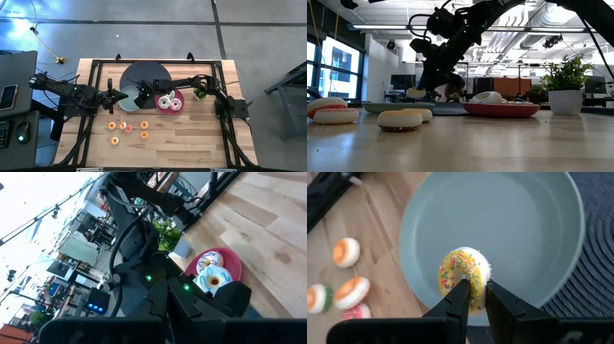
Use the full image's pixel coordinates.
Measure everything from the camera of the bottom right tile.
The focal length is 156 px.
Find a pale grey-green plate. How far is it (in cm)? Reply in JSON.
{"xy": [532, 234], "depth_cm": 14.8}
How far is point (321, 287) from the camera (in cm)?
25.6
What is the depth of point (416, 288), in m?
0.188
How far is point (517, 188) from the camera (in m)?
0.160
